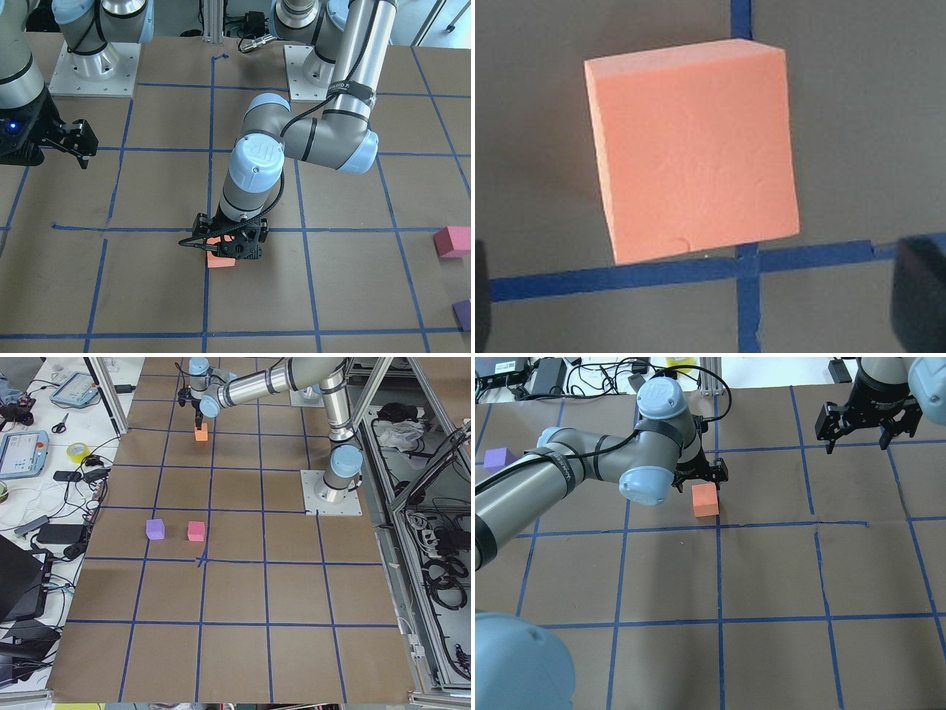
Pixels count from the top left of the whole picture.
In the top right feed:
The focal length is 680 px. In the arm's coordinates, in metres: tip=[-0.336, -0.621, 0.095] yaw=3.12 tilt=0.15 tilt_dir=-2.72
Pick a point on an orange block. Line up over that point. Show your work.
Orange block: at (694, 152)
Spot straight below the gripper: (656, 190)
Error right in the picture ≈ 0.013 m
Error up in the picture ≈ 0.012 m
Picture right, in the arm's axes = (cos(yaw), sin(yaw)) = (cos(3.12), sin(3.12)) = (-1.000, 0.022)
Picture up, in the arm's axes = (-sin(yaw), cos(yaw)) = (-0.022, -1.000)
Move = error right × picture right + error up × picture up = 0.013 × (-1.000, 0.022) + 0.012 × (-0.022, -1.000) = (-0.013, -0.012) m
Target = tip + move = (-0.336, -0.621) + (-0.013, -0.012) = (-0.349, -0.633) m
Length of the move = √((-0.013)² + (-0.012)²) = 0.018 m
Lined up before moving (within 0.02 m)? 0.018 < 0.02, so yes
